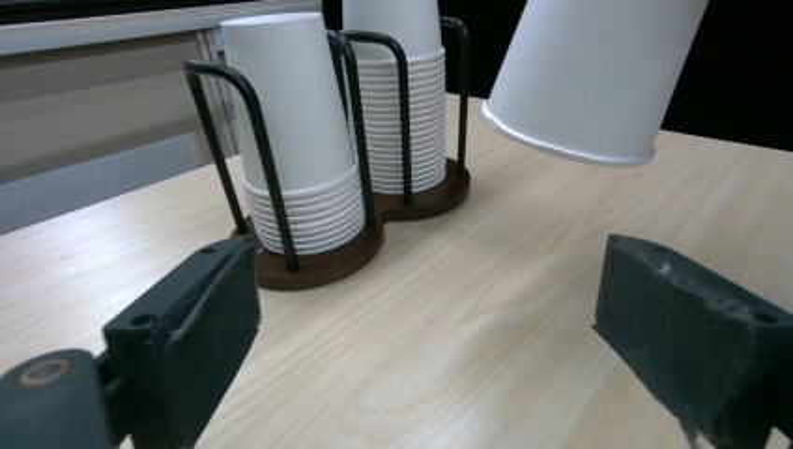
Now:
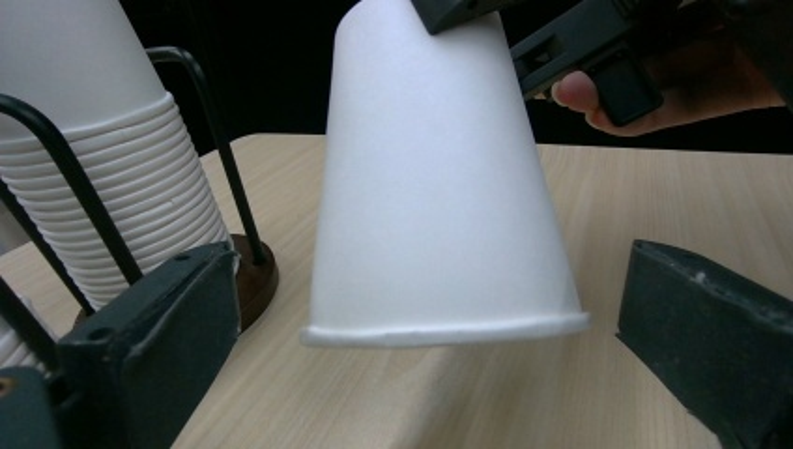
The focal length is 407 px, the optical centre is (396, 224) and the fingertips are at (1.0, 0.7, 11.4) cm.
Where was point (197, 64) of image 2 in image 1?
[465, 29]
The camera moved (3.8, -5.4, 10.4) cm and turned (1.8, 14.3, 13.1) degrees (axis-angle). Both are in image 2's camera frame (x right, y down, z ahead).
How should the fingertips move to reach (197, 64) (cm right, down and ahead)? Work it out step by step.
In image 1: (465, 29)
Lens distortion: small
Corrected for the turn = (465, 29) rotated by (-1.8, -14.3, -13.1) degrees = (319, 45)
Parallax in x = 319 - 197 = 122 px
Pixels from centre = 319 - 396 = -77 px
Depth = (focal length × move right - pixels from centre × move ahead) / parallax = (407 × 3.8 - (-77) × 10.4) / 122 = (1546.6 - (-800.8)) / 122 = 2347.4 / 122 = 19.2 cm
Right of the camera = (x - centre x) × depth / focal length = (197 - 396) × 19.2 / 407 = -9.4 cm
Down from the camera = (y - centre y) × depth / focal length = (64 - 224) × 19.2 / 407 = -7.5 cm
Offset = (right, down, depth) - fingertips = (-9.4, -7.5, 19.2) - (1.0, 0.7, 11.4) = (-10.4, -8.2, 7.8) cm
Would closing now pinch that exact spot? no
